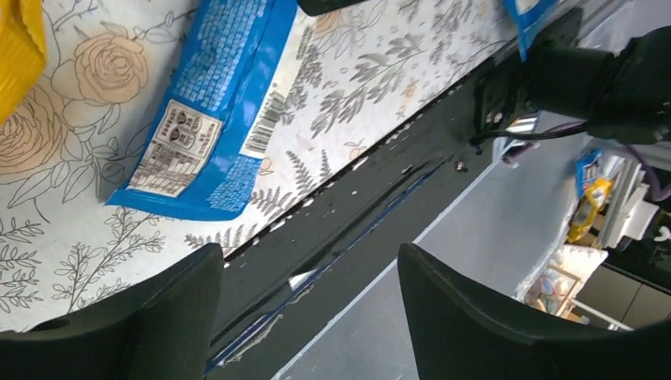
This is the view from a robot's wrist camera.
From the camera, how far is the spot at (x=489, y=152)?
41.9 cm

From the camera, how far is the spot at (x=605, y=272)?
428.3 cm

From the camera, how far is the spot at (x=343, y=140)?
25.8 cm

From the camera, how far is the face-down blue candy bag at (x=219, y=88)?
16.0 cm

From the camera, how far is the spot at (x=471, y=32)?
31.8 cm

